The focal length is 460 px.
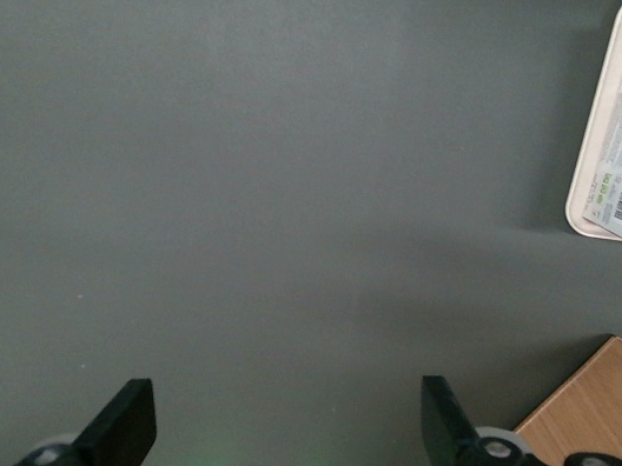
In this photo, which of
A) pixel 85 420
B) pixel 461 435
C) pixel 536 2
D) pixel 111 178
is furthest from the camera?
pixel 85 420

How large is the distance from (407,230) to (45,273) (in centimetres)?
50.3

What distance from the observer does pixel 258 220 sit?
22.85 inches

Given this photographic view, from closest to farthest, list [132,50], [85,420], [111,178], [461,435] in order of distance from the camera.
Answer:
[461,435] → [132,50] → [111,178] → [85,420]

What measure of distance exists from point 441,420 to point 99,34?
0.59m

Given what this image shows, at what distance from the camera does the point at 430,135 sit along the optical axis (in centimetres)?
52.4

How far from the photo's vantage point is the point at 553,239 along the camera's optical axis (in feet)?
1.76

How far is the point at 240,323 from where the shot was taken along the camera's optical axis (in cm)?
62.3

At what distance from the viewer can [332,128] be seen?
53.7cm

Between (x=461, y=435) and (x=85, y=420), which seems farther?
(x=85, y=420)

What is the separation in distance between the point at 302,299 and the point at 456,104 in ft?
1.00

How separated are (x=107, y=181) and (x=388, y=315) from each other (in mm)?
403

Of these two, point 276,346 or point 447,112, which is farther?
point 276,346

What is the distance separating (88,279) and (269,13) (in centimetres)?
42.5

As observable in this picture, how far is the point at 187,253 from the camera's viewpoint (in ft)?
1.99

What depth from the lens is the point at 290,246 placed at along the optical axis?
1.914 ft

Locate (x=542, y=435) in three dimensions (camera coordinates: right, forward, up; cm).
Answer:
(28.4, 55.1, -25.0)

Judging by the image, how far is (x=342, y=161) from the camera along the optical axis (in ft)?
1.79

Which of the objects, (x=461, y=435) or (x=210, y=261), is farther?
(x=210, y=261)

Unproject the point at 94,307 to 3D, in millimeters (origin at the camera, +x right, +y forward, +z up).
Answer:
(-306, 649, -106)

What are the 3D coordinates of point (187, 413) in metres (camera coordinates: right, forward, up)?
(-0.182, 0.677, -0.268)

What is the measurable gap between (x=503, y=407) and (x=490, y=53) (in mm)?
449

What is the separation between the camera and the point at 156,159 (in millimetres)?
577
